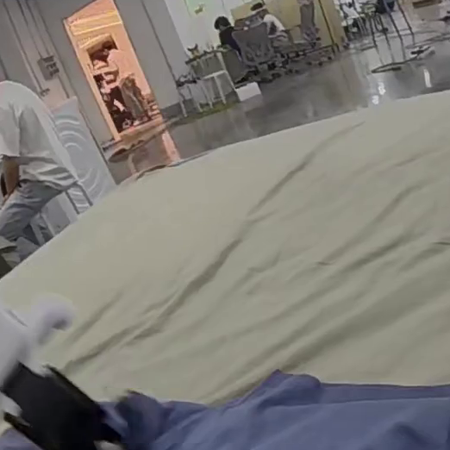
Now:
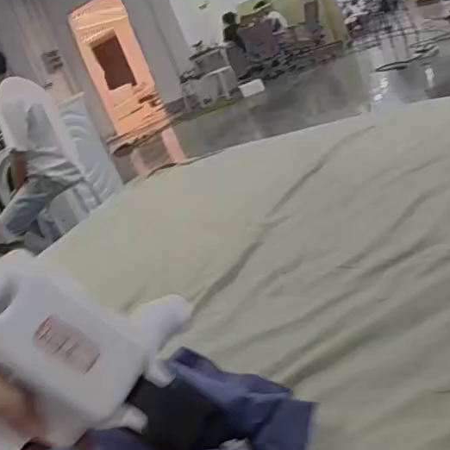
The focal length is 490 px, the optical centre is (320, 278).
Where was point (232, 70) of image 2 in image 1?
[228, 74]
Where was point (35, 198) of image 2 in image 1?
[28, 203]
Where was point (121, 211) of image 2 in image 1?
[104, 212]
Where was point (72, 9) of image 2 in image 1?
[68, 15]
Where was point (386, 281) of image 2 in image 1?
[367, 275]
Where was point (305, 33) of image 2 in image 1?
[301, 35]
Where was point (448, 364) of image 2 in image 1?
[428, 359]
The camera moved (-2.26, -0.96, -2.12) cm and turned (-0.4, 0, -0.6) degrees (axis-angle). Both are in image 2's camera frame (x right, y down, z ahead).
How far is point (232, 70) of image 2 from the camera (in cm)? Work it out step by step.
Match in image 1: (228, 74)
Lens distortion: too large to triangulate
Estimated depth ~ 646.8 cm
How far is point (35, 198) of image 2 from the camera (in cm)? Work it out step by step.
Match in image 1: (28, 203)
Lens distortion: too large to triangulate
Estimated depth ~ 202.5 cm
